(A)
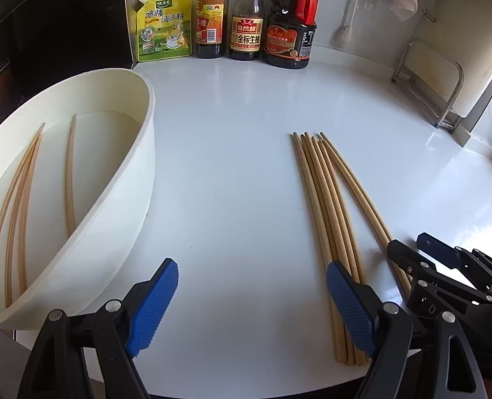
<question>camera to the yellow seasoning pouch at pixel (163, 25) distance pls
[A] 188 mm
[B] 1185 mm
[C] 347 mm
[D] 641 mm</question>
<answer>C</answer>
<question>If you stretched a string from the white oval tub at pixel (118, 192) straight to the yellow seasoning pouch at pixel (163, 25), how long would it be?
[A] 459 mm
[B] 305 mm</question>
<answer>A</answer>
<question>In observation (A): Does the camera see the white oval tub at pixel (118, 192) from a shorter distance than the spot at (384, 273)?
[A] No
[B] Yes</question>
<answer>B</answer>
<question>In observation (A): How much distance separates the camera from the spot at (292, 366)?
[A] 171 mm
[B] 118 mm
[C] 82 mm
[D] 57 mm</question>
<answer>B</answer>
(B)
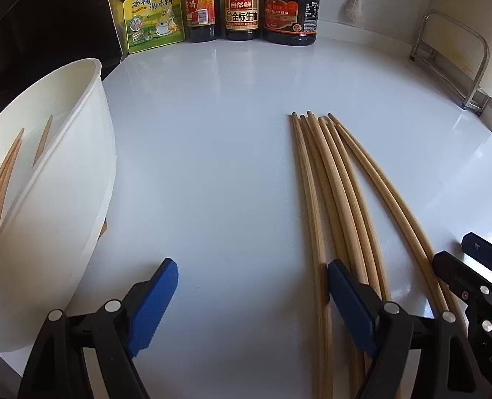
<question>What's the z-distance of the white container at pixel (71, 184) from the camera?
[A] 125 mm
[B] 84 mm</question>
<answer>B</answer>
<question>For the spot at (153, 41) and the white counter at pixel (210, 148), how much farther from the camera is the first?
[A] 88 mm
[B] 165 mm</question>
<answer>B</answer>
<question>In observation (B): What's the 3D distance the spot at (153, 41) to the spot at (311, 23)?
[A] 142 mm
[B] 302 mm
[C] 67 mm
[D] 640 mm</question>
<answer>B</answer>
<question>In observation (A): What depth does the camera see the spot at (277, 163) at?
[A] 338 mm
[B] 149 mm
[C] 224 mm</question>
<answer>C</answer>
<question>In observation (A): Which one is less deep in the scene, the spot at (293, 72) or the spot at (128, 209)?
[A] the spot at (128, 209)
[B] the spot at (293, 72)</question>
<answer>A</answer>
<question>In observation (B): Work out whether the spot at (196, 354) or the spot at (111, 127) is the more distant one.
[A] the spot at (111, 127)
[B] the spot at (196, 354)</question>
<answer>A</answer>
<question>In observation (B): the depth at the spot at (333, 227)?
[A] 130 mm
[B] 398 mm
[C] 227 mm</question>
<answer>A</answer>
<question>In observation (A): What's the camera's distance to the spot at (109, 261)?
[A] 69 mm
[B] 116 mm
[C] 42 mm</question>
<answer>B</answer>
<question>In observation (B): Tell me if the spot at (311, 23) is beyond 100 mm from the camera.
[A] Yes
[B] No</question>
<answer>A</answer>
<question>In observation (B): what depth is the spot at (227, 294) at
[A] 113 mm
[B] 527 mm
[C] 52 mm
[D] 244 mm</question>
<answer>A</answer>
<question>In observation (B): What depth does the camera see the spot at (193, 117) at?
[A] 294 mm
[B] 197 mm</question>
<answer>B</answer>
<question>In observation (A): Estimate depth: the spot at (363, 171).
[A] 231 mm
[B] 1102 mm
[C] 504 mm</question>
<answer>A</answer>
